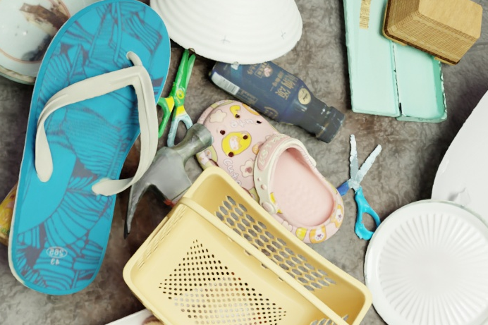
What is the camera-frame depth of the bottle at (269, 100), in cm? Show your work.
Opposite edges: (217, 62), (336, 133)
Actual size across the view ≈ 15.9 cm
Apparent size = sqrt((336 - 217)^2 + (133 - 62)^2) = 139 px
Focal length ≈ 650 px
Depth = focal length * actual size / apparent size = 650 * 15.9 / 139 = 74.4 cm
